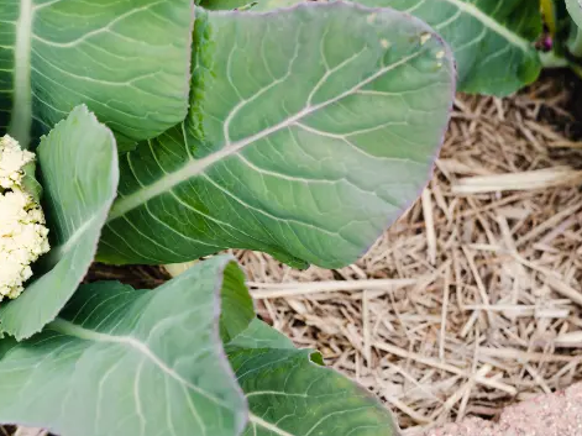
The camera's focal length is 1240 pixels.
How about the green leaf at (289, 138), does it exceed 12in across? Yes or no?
no
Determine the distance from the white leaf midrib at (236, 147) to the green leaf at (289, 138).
~1.6in
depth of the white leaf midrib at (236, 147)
~32.8in
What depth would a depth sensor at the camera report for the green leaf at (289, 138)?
~31.7in
